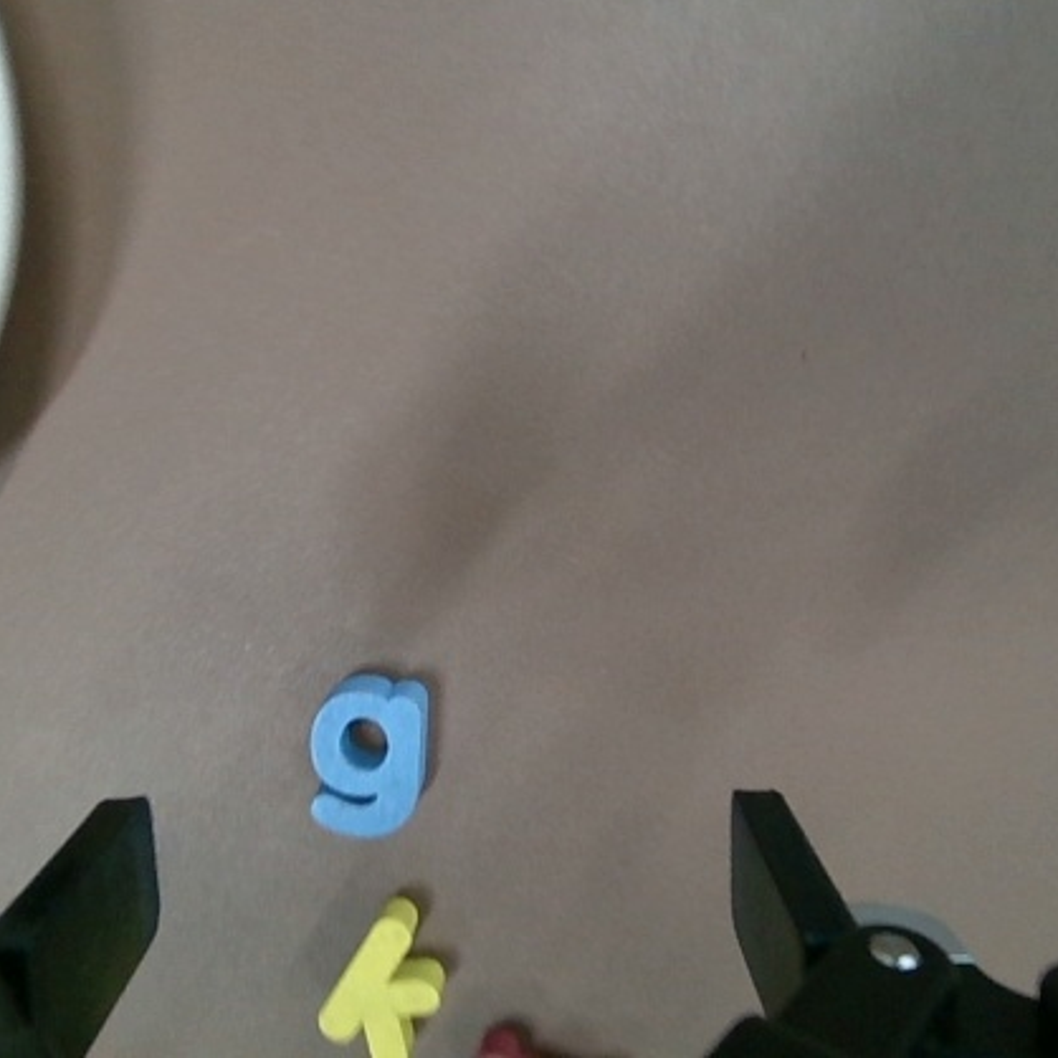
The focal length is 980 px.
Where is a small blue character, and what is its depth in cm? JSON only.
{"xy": [368, 735], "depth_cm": 20.9}
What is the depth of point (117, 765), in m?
0.217
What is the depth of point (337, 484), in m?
0.202
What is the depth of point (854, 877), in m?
0.204
